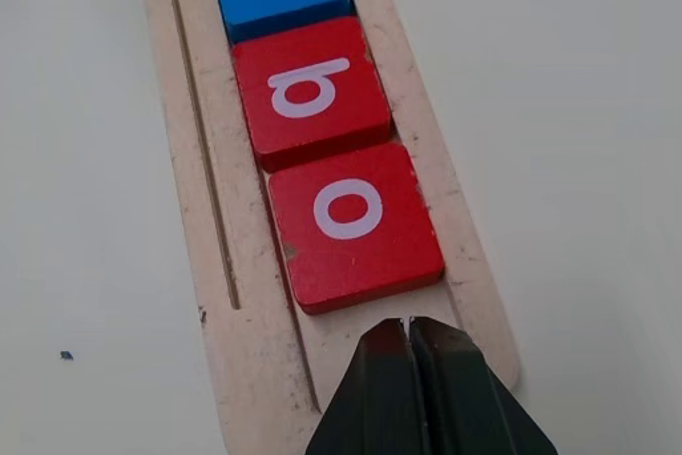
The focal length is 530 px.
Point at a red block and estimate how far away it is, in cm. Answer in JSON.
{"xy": [355, 230], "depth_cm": 12.0}
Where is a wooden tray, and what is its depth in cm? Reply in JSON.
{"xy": [278, 359], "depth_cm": 11.8}
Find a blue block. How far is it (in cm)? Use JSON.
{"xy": [263, 0], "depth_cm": 14.2}
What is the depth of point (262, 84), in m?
0.134
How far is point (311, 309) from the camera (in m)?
0.116
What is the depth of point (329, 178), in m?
0.124
